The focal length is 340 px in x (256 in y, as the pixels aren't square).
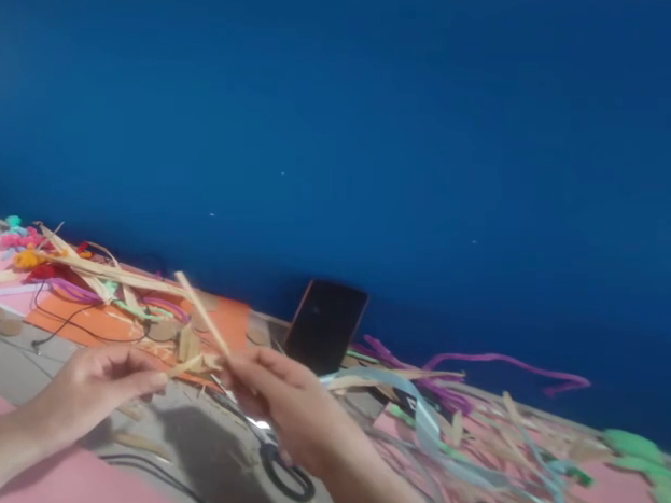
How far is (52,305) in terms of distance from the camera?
15.49 inches

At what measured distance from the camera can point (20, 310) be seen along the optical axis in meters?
0.358

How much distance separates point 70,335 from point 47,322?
0.128 ft

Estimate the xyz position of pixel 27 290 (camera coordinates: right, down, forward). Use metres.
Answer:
(-0.402, 0.097, 0.386)

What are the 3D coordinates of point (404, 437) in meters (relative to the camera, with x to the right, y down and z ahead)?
(0.059, 0.280, 0.551)

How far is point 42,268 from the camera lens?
418mm

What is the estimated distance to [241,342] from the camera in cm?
54.1

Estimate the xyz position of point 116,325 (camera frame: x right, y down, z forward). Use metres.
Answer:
(-0.269, 0.149, 0.434)

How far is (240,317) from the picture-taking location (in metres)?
0.587

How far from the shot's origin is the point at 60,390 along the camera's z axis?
22.7cm

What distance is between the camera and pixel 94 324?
415mm

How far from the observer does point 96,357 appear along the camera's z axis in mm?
263

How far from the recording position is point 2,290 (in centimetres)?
36.1
